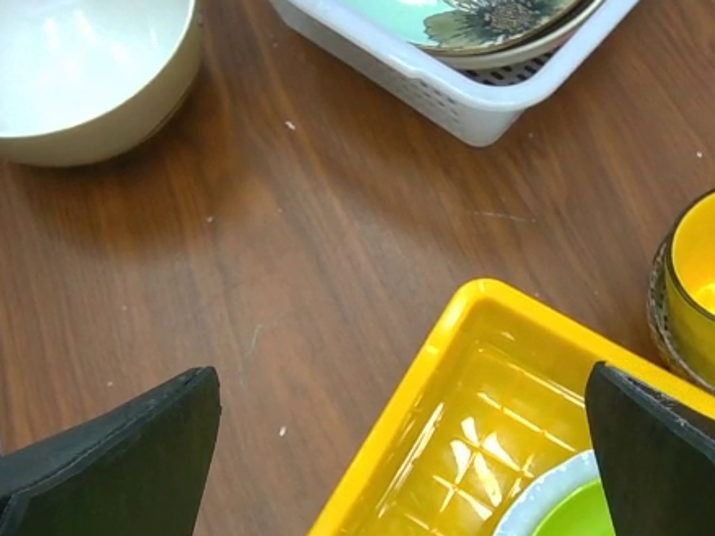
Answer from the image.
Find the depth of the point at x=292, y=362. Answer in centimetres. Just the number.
39.0
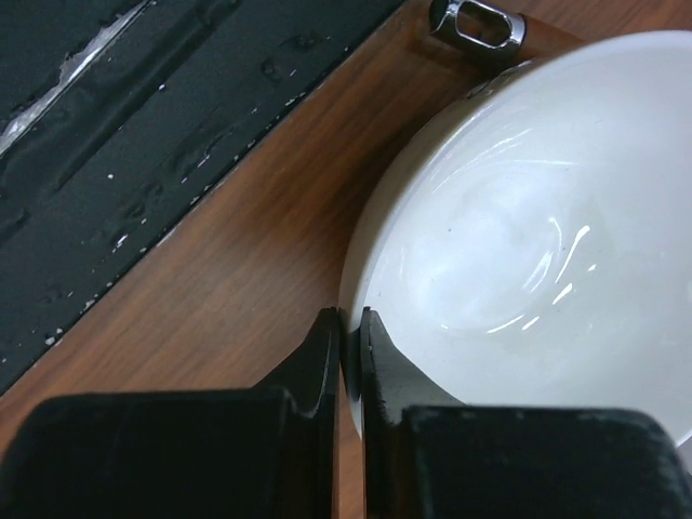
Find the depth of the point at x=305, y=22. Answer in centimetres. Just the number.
16.5
